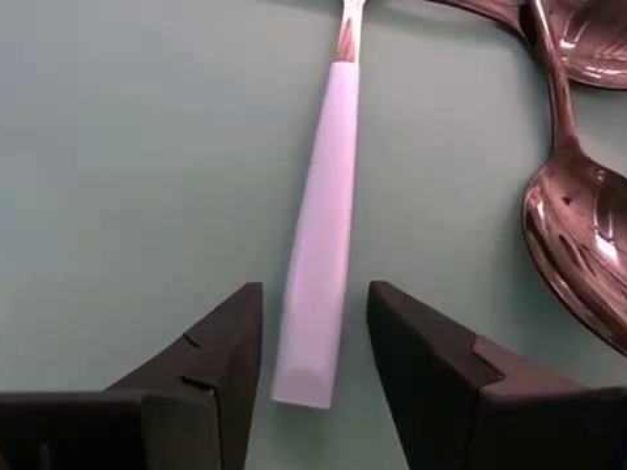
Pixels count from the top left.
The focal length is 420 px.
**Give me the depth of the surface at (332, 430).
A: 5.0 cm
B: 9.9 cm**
B

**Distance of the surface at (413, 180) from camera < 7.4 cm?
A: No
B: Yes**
A

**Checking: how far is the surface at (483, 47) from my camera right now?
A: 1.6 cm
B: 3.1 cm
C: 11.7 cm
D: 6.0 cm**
C

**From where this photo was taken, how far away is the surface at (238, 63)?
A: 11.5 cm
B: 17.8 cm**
A

